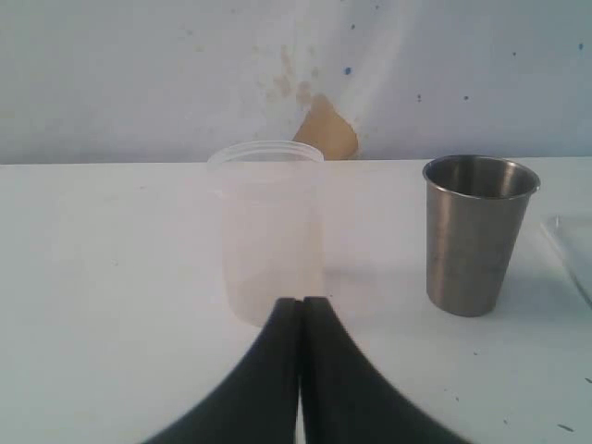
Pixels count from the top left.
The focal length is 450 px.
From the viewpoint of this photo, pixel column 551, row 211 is 22.3 in away.
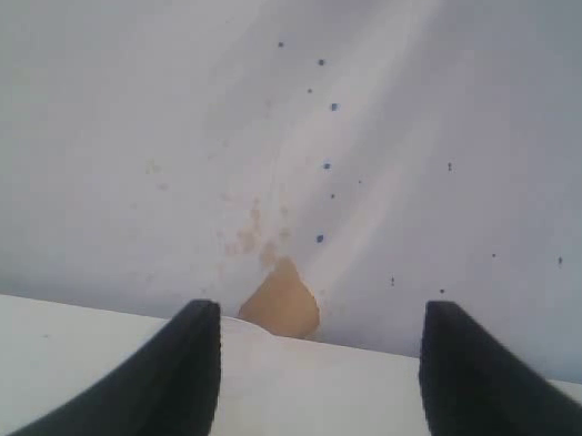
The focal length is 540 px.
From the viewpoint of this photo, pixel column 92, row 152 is 26.8 in away.
